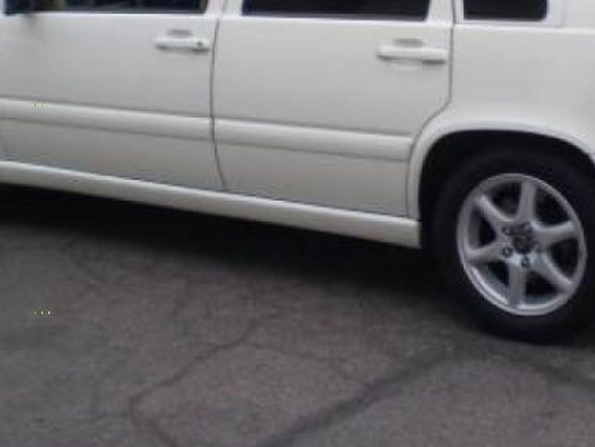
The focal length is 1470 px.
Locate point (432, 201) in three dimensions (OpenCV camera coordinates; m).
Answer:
(0.49, -0.08, 5.33)

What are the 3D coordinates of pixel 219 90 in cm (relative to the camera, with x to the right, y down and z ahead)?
(-30, -51, 567)

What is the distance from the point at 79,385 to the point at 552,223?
5.51 ft

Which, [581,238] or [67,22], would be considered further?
[67,22]

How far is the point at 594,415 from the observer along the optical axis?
14.9 feet

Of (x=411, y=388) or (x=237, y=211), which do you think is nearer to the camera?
(x=411, y=388)

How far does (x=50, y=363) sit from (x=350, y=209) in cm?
120

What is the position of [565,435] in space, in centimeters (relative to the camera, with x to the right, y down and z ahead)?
(80, 64, 441)

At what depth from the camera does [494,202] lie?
5.12m

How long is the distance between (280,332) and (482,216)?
34.0 inches

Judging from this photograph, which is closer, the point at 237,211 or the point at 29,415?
the point at 29,415

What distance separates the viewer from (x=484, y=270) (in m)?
5.18

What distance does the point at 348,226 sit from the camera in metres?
5.50

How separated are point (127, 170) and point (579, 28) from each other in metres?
2.12

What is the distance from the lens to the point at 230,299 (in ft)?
18.9

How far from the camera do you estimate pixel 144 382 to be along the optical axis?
4974mm

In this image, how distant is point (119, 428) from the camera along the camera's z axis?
4.63 m

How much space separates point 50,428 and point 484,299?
1547mm

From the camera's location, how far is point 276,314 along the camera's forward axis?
5581 mm

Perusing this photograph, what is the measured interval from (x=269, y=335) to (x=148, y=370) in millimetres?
496

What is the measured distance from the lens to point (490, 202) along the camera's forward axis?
508cm
